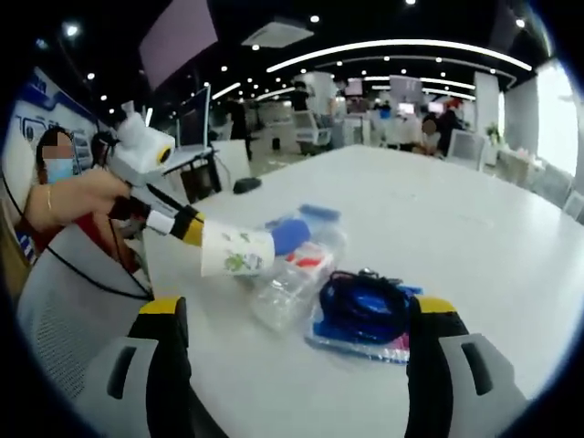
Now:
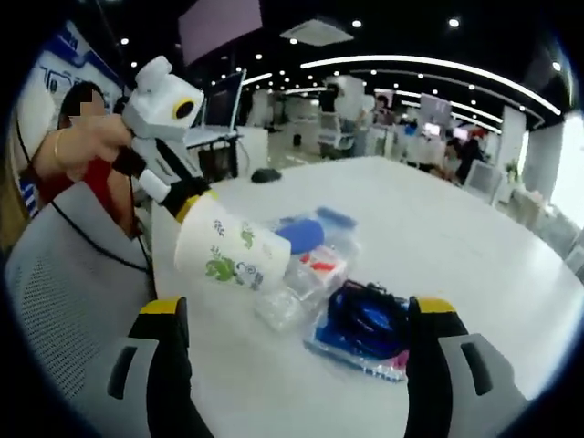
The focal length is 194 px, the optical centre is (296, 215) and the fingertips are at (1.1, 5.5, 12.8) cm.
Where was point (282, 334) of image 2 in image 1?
[281, 333]
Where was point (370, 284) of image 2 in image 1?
[362, 271]
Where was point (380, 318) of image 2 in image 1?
[376, 303]
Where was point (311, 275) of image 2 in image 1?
[299, 272]
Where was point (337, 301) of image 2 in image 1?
[329, 294]
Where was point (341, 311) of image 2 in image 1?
[334, 303]
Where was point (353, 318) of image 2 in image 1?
[348, 307]
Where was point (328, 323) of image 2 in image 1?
[324, 317]
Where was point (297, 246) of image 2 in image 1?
[282, 247]
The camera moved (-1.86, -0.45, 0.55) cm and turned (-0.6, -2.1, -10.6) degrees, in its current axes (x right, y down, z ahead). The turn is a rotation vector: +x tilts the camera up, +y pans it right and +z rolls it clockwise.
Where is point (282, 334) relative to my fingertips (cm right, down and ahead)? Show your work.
Same point in image 1: (281, 333)
Lens distortion: too large to triangulate
Depth by eye: about 19.2 cm
Right of the camera: about -1.6 cm
Down from the camera: about 13.6 cm
From the fingertips = (right, down, depth) - fingertips = (-1.6, 13.6, 19.2) - (1.1, 5.5, 12.8) = (-2.7, 8.1, 6.4) cm
Would closing now pinch that exact spot? no
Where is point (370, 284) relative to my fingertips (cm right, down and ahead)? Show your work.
Same point in image 1: (362, 271)
Lens distortion: too large to triangulate
Depth by eye: about 24.7 cm
Right of the camera: about 10.5 cm
Down from the camera: about 9.7 cm
From the fingertips = (right, down, depth) - fingertips = (10.5, 9.7, 24.7) - (1.1, 5.5, 12.8) = (9.4, 4.2, 11.9) cm
Would closing now pinch that exact spot? no
